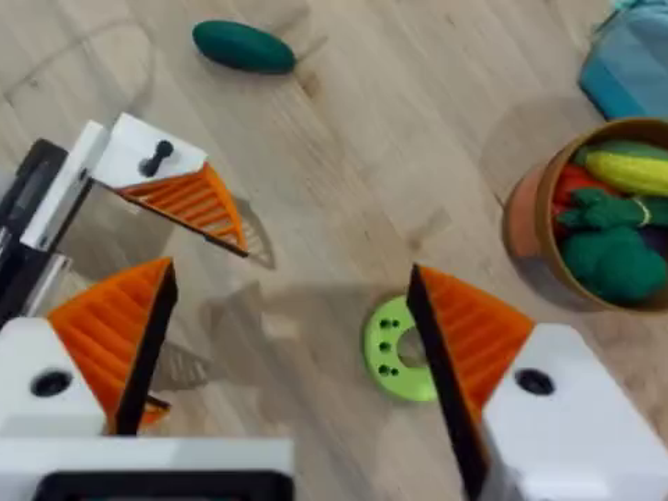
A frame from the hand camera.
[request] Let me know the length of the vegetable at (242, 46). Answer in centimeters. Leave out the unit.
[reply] 9
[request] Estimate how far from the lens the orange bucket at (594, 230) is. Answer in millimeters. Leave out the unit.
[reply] 371
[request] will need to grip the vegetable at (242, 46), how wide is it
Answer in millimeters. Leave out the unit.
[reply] 37
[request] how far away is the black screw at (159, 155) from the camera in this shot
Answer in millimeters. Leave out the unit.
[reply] 270
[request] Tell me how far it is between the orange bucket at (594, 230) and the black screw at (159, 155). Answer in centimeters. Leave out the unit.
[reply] 31
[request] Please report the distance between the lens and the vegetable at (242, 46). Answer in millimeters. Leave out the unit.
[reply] 429
